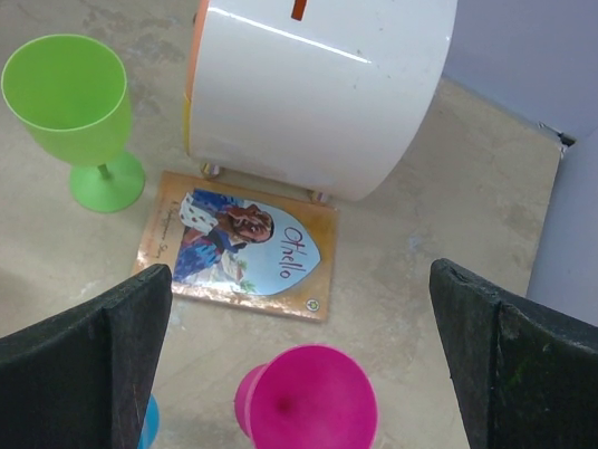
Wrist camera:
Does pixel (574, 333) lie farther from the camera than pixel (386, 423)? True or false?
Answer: False
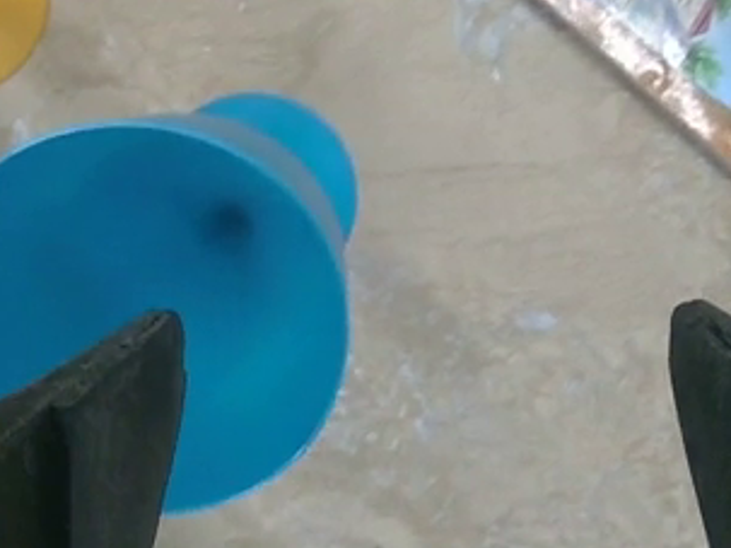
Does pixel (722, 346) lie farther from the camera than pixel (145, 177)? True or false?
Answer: False
